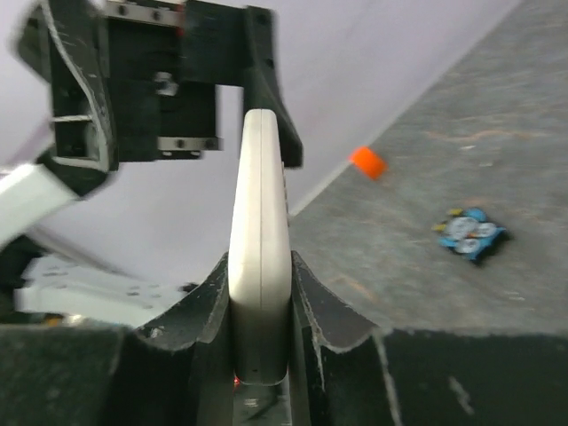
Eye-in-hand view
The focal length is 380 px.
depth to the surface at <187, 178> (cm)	76.7
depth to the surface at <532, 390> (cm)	3.2
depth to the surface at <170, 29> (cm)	24.3
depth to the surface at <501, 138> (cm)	48.9
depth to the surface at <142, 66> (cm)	24.0
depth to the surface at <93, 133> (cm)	20.4
